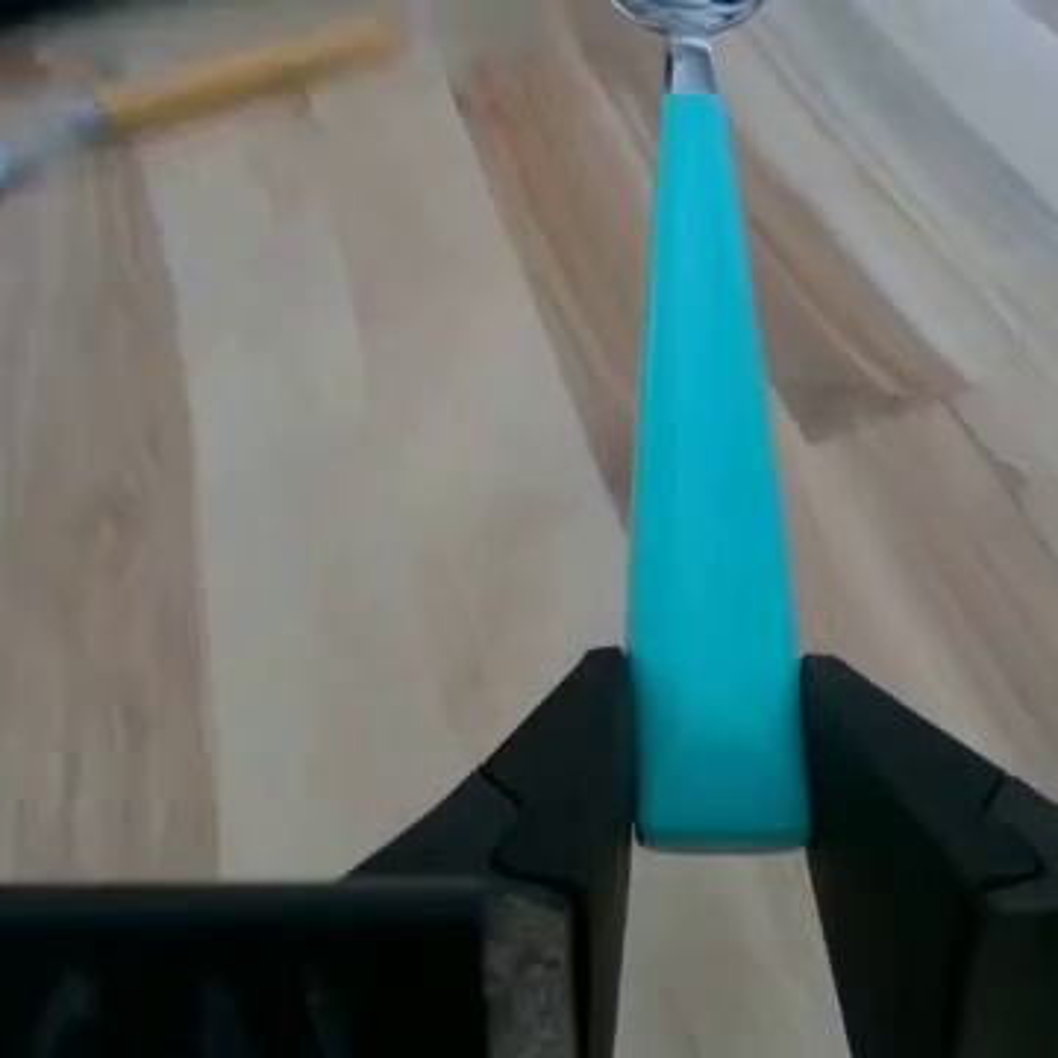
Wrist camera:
What's the distance from my viewpoint to the teal handle? (Unit: metres)
Around 0.102m.
Give your best guess for how wide the teal handle is. (Unit: metres)
roughly 0.016m
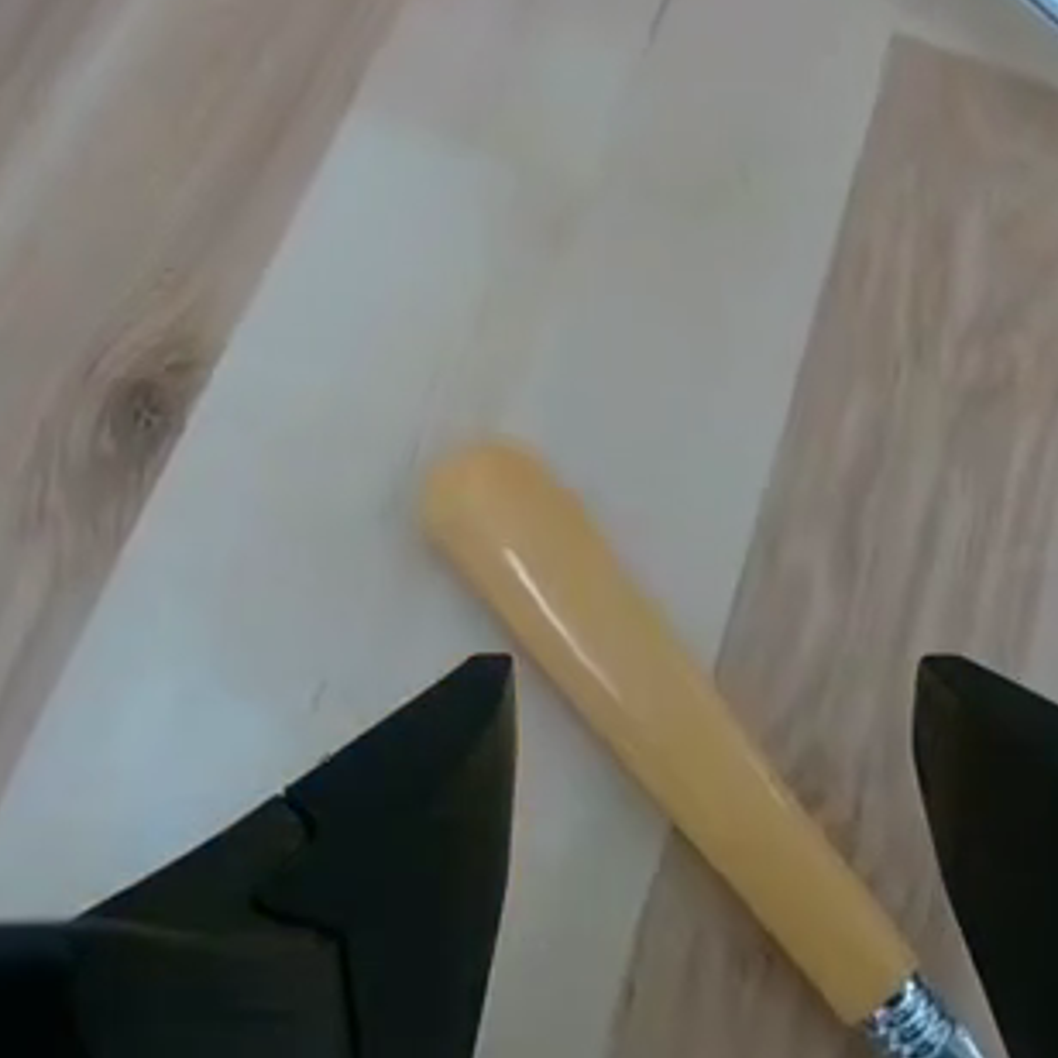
What's the distance from my viewpoint to the orange handle? (Unit: metres)
Around 0.165m.
Give your best guess for how wide the orange handle is. (Unit: metres)
roughly 0.016m
